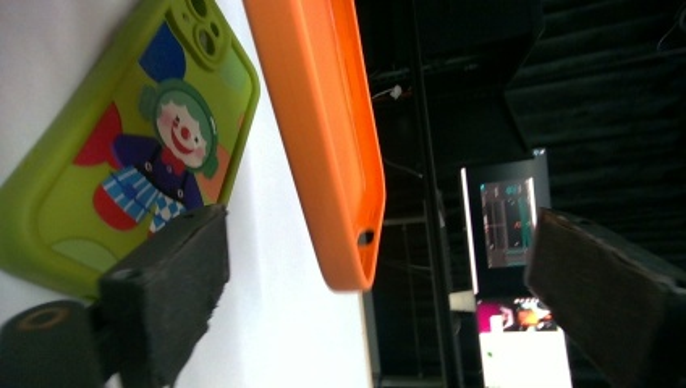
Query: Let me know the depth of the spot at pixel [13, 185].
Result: About 9.4cm.
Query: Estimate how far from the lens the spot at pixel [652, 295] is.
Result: 5.6cm, roughly.
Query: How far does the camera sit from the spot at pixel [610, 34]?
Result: That's 153.8cm.
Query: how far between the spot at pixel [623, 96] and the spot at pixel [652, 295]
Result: Just about 199.3cm.
